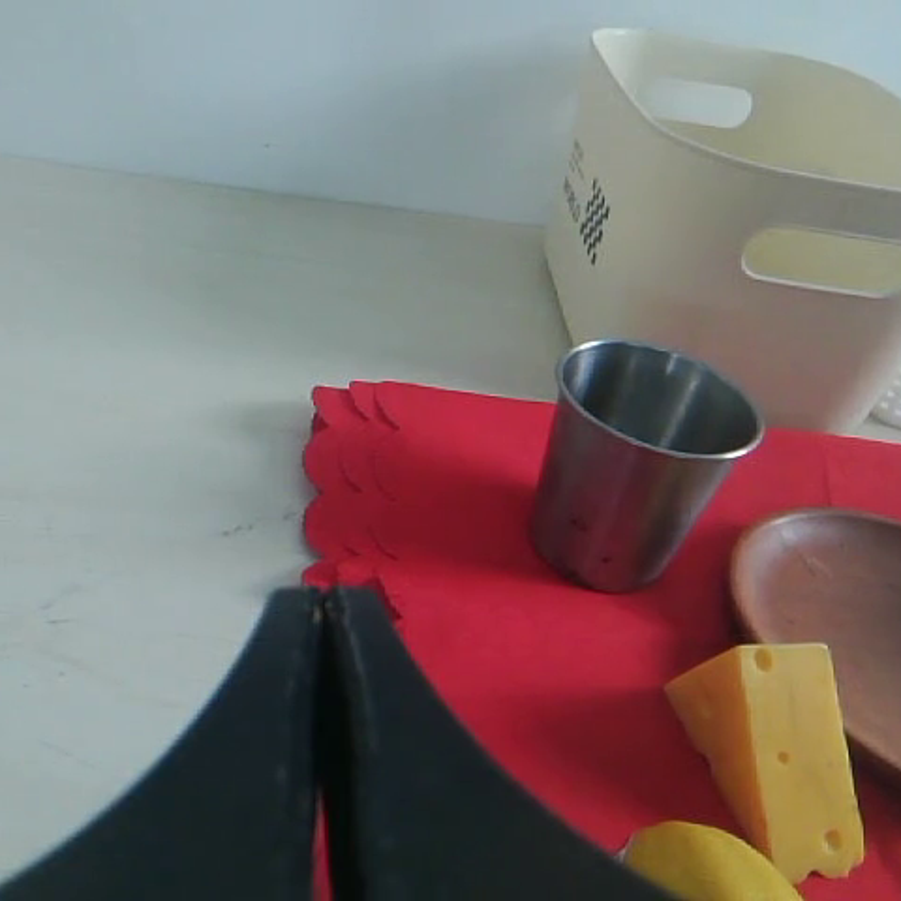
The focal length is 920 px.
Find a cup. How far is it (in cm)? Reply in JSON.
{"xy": [641, 458], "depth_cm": 31.7}
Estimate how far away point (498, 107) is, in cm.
62.7
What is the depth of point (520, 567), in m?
0.363
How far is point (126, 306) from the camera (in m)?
0.505
